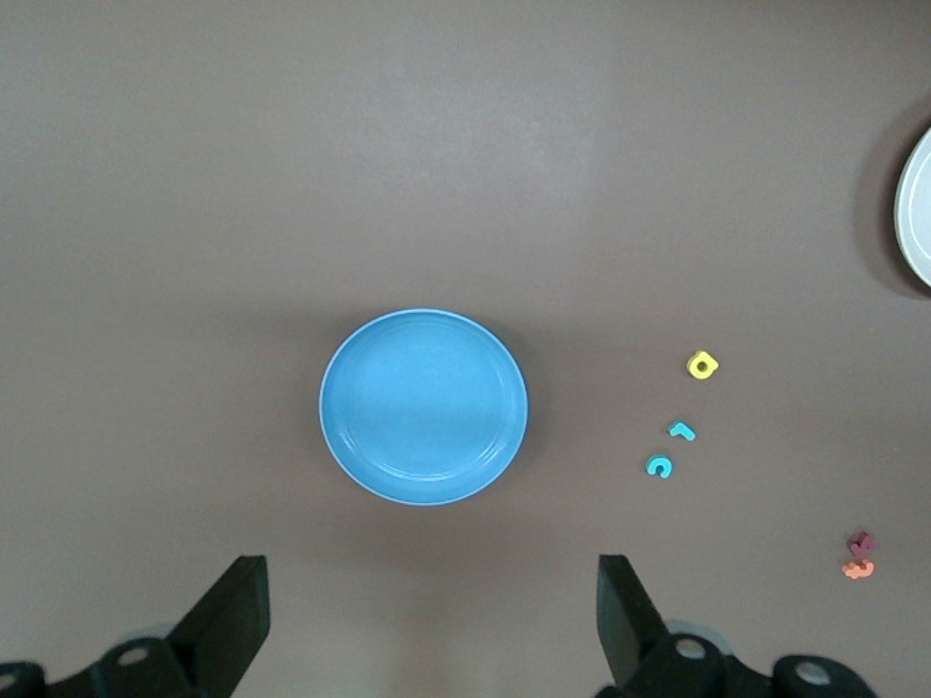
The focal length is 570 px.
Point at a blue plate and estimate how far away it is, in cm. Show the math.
Pixel: (422, 391)
Edges: (319, 407), (527, 407)
Span in pixels = 527 - 319 = 208 px
Real span: about 19.8 cm
Depth = focal length * real span / span in pixels = 570 * 19.8 / 208 = 54.3 cm
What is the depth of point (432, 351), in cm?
54.6
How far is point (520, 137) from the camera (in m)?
0.51
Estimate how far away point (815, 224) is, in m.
0.53
